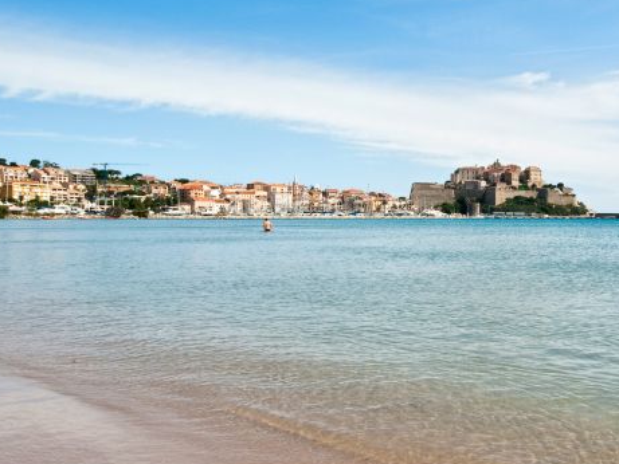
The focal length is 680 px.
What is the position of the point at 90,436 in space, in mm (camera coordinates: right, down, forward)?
(-1770, 1726, 6375)

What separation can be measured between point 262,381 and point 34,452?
318cm

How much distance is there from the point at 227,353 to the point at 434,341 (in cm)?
331

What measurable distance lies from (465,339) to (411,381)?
10.7 ft

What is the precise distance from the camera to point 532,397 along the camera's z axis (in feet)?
24.5

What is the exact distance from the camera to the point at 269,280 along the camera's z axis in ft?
76.8

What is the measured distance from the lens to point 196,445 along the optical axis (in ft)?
19.9

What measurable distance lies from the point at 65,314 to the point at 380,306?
259 inches

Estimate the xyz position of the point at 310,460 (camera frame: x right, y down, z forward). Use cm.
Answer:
(5, 182, 563)

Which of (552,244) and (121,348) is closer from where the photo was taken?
(121,348)

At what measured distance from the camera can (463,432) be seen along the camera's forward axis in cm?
630

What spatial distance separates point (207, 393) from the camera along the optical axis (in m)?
8.08

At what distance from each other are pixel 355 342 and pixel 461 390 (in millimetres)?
3612

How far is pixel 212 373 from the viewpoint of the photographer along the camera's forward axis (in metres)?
9.22

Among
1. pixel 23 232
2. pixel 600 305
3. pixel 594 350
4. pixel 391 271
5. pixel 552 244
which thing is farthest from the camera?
pixel 23 232

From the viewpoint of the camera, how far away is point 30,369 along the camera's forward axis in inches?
378

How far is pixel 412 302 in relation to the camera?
56.0 feet

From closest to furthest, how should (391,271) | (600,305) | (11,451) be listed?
(11,451) < (600,305) < (391,271)

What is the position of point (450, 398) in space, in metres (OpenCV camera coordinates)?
(1.58, 1.87, 7.54)

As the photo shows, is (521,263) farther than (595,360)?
Yes

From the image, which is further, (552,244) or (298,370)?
(552,244)

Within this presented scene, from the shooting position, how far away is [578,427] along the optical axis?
6.27 meters

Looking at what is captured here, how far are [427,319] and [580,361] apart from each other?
15.7 feet
